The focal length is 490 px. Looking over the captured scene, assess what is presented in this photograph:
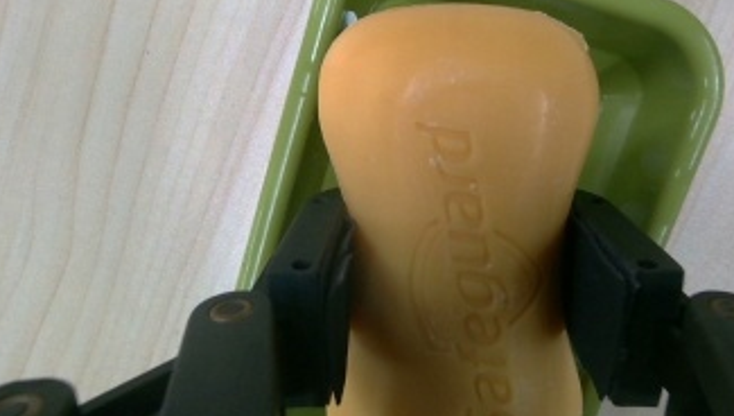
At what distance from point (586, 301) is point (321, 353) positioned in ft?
0.145

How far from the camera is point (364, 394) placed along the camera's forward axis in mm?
90

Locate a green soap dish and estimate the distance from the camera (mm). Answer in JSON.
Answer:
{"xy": [674, 68], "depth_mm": 102}

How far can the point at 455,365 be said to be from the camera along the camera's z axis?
3.20 inches

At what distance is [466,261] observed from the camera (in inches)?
3.08

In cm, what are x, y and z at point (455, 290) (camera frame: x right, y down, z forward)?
(1.4, 1.3, 7.9)

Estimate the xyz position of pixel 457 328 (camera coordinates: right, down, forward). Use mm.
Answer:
(15, 20, 80)

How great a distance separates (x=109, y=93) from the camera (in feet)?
0.495

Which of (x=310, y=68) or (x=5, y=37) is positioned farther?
(x=5, y=37)

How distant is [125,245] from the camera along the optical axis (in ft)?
0.520

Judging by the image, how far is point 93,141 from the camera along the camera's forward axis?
15.4cm

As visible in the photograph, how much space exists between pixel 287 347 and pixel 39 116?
0.418 ft

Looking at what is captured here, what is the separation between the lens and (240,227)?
0.504 ft

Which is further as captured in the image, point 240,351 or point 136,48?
point 136,48

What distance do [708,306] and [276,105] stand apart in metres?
0.118

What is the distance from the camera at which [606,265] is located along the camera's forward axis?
7.3cm

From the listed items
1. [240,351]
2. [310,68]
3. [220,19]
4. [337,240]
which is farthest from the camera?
[220,19]

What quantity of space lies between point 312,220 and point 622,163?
0.277ft
